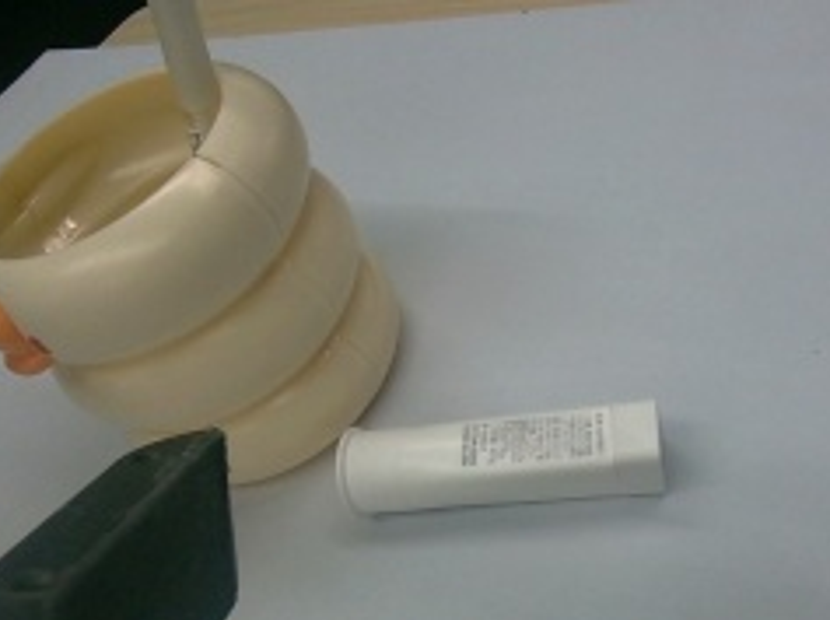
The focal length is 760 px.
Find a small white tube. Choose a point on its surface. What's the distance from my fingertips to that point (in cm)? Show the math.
Where the fingertips would meet: at (535, 463), depth ≈ 11.2 cm
Small white tube: at (576, 453), depth ≈ 19.5 cm
Ahead = object depth - fingertip depth = 19.5 - 11.2 = 8.3 cm
Right of the fingertips ≈ 1.7 cm
Down from the fingertips ≈ 0.2 cm
Distance = √(ahead² + right² + down²) = √(8.3² + 1.7² + 0.2²) = 8.5 cm
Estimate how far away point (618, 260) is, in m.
0.26
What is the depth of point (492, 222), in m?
0.29
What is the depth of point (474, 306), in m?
0.27
